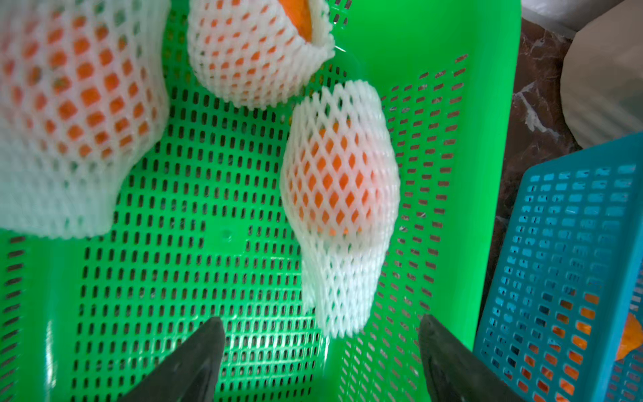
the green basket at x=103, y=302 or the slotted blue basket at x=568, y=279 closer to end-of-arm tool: the green basket
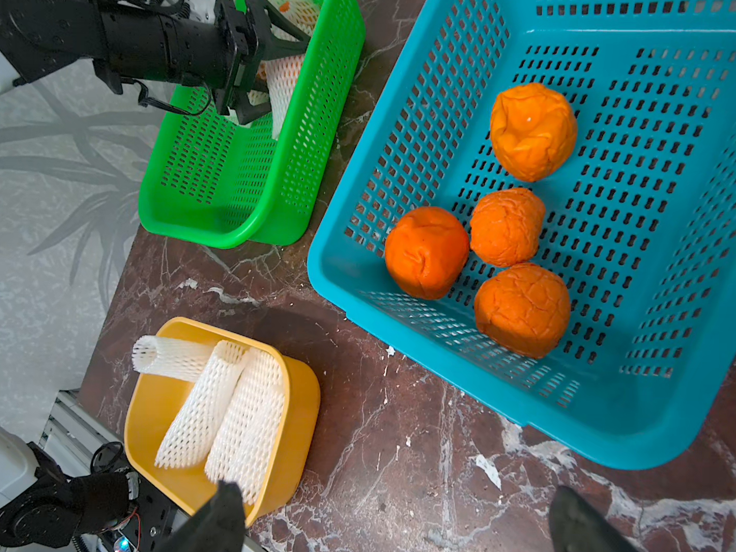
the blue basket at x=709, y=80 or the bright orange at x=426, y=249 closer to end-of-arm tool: the bright orange
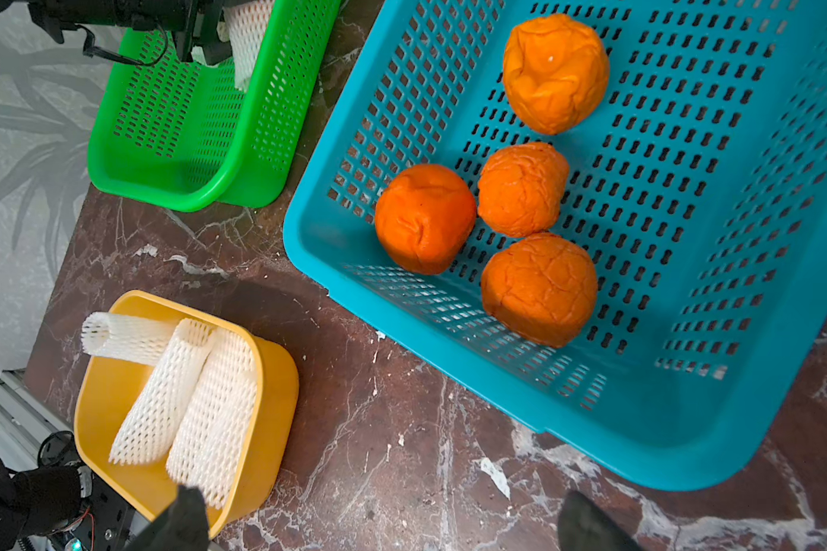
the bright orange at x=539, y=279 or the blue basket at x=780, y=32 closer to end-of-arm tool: the bright orange
